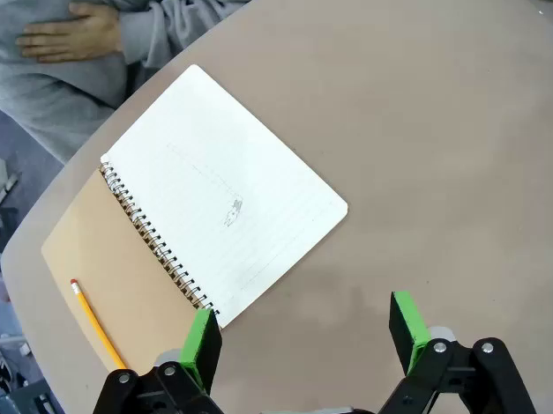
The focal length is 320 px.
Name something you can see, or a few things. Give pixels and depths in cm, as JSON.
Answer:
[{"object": "yellow pencil", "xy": [98, 326], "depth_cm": 27.1}, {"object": "spiral notebook", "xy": [224, 190], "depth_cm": 26.5}]

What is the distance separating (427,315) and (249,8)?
1.121 feet

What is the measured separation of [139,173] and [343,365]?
0.250 m

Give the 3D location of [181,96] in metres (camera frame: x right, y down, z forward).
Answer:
(-0.093, -0.109, 0.291)

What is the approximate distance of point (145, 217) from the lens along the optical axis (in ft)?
0.909

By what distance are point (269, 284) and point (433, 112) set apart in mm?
198

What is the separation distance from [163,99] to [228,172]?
0.363 feet

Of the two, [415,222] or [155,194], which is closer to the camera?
[415,222]

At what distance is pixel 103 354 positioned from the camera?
270 mm

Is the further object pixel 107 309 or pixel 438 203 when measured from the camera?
pixel 107 309

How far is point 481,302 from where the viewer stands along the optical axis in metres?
0.210

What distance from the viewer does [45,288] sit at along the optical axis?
0.301 metres

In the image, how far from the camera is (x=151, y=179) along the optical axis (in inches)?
11.10

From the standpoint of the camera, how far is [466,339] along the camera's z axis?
0.208 meters

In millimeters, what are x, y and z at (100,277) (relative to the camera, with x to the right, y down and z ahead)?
(-177, 70, 281)

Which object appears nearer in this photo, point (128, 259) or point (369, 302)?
point (369, 302)

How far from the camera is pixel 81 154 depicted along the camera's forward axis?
0.314m

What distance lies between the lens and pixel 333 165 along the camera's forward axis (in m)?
0.252
